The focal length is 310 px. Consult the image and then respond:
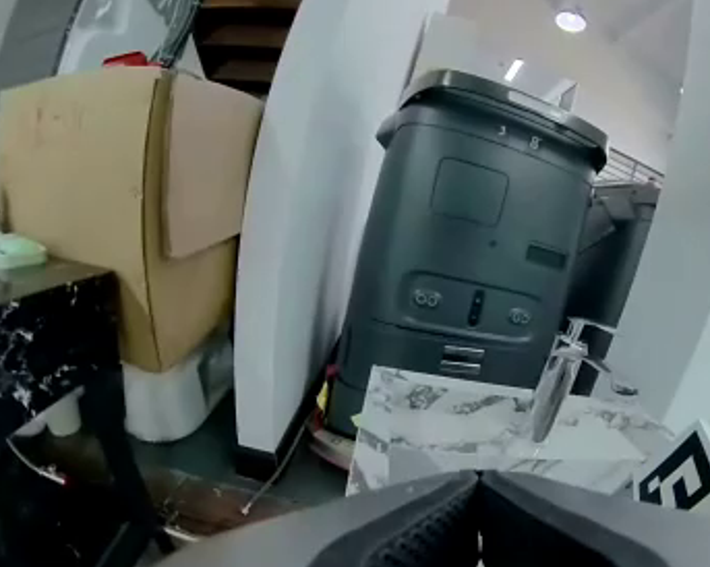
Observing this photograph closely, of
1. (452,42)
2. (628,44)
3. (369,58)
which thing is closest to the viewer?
(369,58)

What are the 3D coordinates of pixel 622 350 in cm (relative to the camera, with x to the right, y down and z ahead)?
(58.4, 14.6, 51.4)

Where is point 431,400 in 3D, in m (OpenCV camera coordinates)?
(0.092, 0.151, 0.379)

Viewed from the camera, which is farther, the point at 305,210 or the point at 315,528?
the point at 305,210

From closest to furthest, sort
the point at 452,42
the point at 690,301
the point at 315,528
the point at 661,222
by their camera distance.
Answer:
the point at 315,528, the point at 690,301, the point at 661,222, the point at 452,42

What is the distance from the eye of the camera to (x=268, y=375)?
70.0cm

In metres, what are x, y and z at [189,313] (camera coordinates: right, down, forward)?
(-0.302, 0.048, 0.584)

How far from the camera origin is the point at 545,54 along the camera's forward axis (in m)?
3.899

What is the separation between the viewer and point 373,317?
73.2 centimetres

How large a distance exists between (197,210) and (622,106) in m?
6.101

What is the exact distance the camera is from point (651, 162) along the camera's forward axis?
144.20 inches

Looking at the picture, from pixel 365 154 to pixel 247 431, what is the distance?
0.958 metres

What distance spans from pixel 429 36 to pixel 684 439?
2039 mm

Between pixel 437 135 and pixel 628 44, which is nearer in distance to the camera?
pixel 437 135

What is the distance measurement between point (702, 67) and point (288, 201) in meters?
0.952

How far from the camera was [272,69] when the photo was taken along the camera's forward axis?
82.63 inches

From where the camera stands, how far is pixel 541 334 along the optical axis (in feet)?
2.188

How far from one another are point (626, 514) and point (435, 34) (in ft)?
6.805

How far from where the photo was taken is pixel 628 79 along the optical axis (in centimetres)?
342.2

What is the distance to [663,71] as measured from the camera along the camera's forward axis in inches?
120.42

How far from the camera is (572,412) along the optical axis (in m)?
0.352

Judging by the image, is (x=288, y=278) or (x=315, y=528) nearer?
(x=315, y=528)

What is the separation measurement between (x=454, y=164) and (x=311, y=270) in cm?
44.5
